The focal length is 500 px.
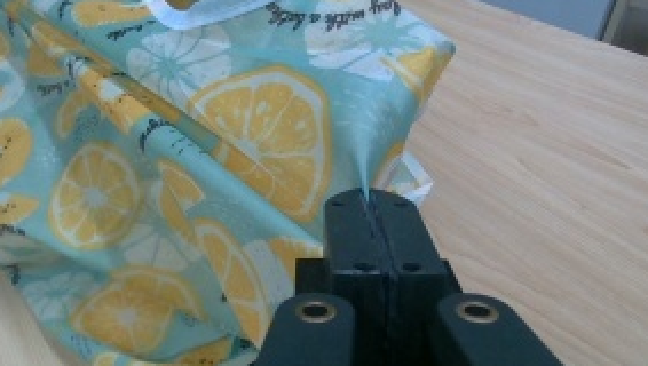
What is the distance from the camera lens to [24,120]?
10.04 inches

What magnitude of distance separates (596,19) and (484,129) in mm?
1212

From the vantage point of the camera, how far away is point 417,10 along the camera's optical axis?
578 millimetres

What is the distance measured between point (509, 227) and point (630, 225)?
7.5 cm

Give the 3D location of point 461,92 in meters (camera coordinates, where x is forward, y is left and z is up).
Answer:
(0.431, -0.118, 0.078)

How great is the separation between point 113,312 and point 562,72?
0.42 m

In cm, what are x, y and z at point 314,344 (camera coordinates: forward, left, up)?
(6.3, 0.1, -2.1)

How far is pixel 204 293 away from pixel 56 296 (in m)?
0.09

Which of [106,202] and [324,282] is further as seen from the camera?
[106,202]

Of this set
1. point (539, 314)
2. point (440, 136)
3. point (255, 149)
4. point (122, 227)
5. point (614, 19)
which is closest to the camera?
point (255, 149)

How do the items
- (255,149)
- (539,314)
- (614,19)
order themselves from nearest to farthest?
(255,149) → (539,314) → (614,19)

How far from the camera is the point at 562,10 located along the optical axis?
1401 millimetres

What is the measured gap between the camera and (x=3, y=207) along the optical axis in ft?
0.79

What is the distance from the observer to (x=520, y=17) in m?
0.56

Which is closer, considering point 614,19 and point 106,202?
point 106,202

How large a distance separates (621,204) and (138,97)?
0.30 meters

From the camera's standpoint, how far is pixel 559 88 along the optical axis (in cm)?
43.7

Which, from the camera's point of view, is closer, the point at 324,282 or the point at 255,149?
the point at 324,282

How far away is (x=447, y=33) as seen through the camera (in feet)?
1.74

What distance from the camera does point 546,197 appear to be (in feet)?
1.07

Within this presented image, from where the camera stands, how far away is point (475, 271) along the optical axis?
0.28 metres

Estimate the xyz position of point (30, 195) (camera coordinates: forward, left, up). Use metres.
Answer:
(0.240, 0.142, -0.006)

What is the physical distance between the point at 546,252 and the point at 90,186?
248 millimetres
